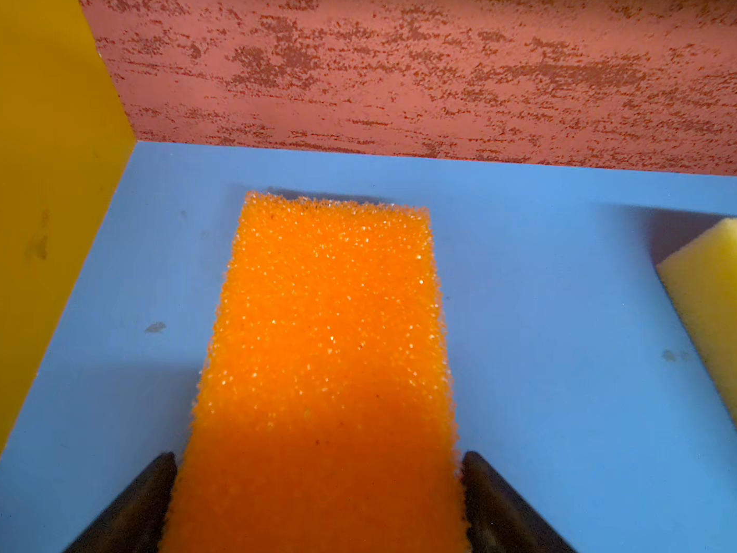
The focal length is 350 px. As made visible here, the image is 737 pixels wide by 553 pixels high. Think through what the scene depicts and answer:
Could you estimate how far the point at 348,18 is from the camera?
0.817 feet

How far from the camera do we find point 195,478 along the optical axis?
74 millimetres

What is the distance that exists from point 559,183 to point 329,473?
0.168m

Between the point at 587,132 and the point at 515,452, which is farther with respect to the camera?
the point at 587,132

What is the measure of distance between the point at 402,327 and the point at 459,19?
9.49 inches

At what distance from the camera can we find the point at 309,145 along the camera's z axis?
336 millimetres

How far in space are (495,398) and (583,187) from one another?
0.383 ft

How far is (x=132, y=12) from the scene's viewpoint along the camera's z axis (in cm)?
23.4

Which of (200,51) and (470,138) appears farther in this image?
(470,138)

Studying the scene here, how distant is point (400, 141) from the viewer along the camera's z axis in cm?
33.7

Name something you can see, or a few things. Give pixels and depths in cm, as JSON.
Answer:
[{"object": "orange sponge", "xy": [329, 341], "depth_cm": 9.8}]

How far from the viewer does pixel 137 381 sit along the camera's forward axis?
104 mm

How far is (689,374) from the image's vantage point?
14.3 centimetres

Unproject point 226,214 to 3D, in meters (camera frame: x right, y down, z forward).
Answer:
(-0.061, -0.025, 0.143)

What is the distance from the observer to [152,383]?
105mm

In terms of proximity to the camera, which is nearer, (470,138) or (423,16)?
(423,16)

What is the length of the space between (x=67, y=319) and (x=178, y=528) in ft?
0.275

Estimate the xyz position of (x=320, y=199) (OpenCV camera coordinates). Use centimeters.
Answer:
(-2.2, -3.2, 15.5)
